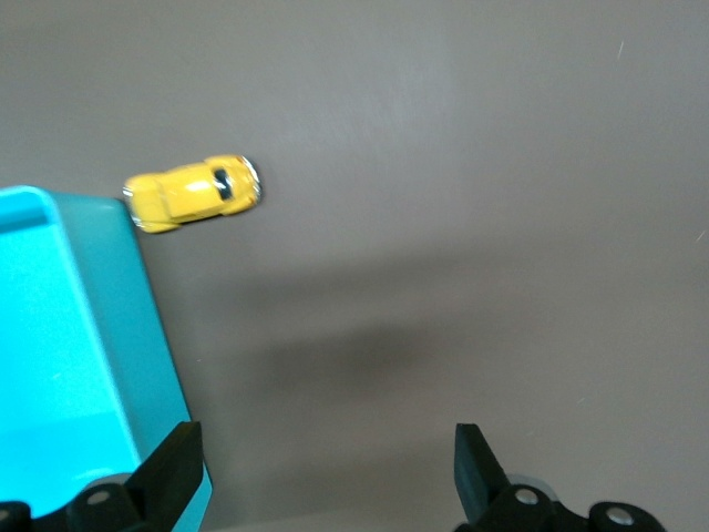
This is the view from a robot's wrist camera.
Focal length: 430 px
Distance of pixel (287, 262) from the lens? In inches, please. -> Roughly 15.1 in
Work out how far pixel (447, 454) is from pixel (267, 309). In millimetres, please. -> Roughly 226 mm
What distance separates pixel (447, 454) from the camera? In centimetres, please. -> Roughly 42.0 cm
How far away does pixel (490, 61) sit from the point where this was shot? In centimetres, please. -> Roughly 34.9 cm
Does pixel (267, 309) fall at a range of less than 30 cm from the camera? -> Nope
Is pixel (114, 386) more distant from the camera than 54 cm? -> Nope
